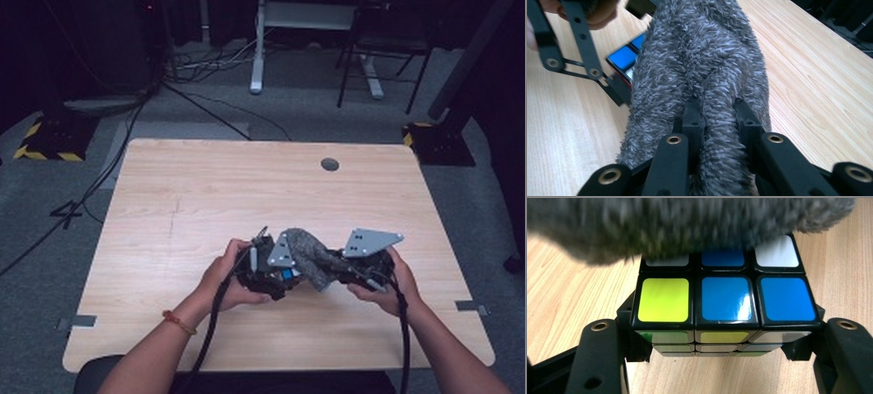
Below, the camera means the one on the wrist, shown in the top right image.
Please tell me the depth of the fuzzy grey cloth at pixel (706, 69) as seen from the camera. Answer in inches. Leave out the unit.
3.7
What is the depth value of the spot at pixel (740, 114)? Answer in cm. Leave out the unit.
8.3
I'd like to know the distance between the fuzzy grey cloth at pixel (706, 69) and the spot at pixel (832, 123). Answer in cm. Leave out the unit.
25.2
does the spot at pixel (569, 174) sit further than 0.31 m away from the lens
no
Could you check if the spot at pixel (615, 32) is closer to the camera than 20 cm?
no
